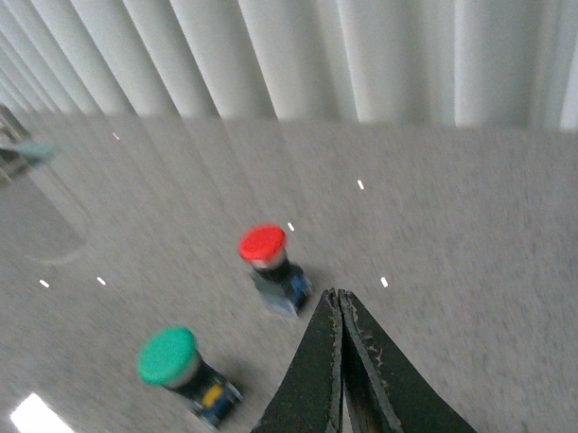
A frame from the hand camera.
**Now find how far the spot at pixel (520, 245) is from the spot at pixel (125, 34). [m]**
0.773 m

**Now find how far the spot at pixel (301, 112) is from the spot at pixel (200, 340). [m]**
0.432 m

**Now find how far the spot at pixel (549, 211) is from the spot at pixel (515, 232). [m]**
0.042 m

